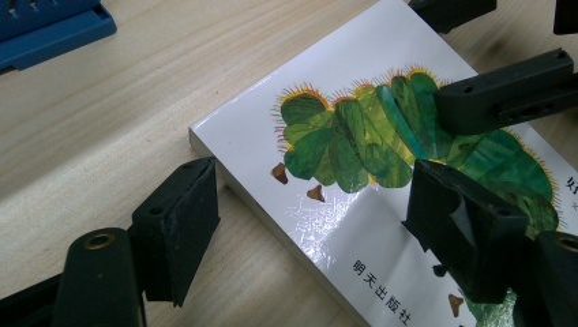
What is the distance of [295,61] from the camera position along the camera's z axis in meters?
0.106

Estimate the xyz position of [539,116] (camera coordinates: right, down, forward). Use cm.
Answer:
(9.1, -1.7, 10.6)

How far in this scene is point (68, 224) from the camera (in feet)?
0.301

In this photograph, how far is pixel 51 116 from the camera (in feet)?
0.336

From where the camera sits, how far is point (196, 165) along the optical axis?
0.083m

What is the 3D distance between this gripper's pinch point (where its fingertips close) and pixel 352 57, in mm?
53

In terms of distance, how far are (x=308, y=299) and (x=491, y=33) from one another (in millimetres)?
201

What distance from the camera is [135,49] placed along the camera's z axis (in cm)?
12.0

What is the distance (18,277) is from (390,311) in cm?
10.8

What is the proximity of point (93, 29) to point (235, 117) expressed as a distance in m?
0.072

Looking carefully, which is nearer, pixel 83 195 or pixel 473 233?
pixel 473 233

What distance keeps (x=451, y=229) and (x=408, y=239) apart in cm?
2.4

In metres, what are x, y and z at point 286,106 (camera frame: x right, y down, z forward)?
(0.000, -0.019, 0.099)

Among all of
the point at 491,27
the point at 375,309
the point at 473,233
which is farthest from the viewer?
the point at 491,27

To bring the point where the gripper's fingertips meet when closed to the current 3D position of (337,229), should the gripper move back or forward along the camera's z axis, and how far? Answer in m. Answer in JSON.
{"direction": "back", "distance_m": 0.022}

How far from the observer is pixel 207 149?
0.292 feet

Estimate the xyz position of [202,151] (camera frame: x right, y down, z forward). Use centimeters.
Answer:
(-2.8, -0.4, 9.6)

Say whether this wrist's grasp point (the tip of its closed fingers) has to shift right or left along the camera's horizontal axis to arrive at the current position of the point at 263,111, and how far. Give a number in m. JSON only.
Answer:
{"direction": "left", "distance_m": 0.018}

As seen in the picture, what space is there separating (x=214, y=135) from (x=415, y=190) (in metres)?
0.063

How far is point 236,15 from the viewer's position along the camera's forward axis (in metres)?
0.141

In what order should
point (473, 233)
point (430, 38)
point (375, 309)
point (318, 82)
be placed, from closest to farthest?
point (473, 233) → point (375, 309) → point (318, 82) → point (430, 38)

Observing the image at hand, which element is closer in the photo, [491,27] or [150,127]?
[150,127]

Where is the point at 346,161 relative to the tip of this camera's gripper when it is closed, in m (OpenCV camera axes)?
(0.009, -0.007, -0.015)

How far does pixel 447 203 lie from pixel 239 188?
5.9 cm

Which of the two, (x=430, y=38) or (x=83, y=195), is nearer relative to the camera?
(x=83, y=195)

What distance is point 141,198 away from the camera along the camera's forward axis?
100mm

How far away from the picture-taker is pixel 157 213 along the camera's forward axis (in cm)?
6.4
